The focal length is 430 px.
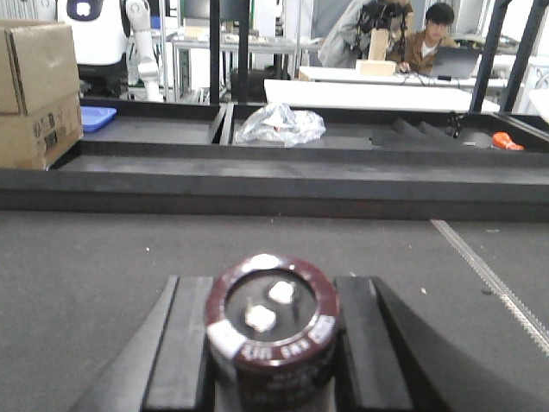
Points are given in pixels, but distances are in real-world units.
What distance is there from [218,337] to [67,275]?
1.855 feet

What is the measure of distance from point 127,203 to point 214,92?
1.077m

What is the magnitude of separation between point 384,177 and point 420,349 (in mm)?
890

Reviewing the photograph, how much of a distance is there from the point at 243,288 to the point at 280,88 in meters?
2.111

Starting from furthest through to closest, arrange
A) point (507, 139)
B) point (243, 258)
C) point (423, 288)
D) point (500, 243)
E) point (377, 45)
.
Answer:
point (377, 45)
point (507, 139)
point (500, 243)
point (243, 258)
point (423, 288)

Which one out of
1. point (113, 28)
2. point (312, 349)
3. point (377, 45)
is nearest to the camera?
point (312, 349)

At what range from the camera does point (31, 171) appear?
2.296 ft

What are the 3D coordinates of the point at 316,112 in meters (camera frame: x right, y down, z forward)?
(0.170, -0.383, 1.732)

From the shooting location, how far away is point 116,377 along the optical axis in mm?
79

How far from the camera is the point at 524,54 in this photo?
5.563 ft

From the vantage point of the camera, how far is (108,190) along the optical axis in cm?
72.1

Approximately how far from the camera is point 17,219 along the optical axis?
707 mm

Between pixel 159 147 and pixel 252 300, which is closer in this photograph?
pixel 252 300

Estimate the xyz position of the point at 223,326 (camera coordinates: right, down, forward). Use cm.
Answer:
(-1.1, 2.5, 8.9)

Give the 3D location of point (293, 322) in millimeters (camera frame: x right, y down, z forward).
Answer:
(4, 25, 91)

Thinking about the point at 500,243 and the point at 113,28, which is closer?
the point at 500,243

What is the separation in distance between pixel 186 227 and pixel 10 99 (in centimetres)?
34.7

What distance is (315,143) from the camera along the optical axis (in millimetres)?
1474

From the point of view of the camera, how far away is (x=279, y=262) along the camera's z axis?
0.104 metres

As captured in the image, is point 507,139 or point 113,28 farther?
point 113,28

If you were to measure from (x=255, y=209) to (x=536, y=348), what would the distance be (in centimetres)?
44.8

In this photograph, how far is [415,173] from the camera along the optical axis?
0.980 m

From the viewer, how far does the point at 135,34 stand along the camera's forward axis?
6.538 ft
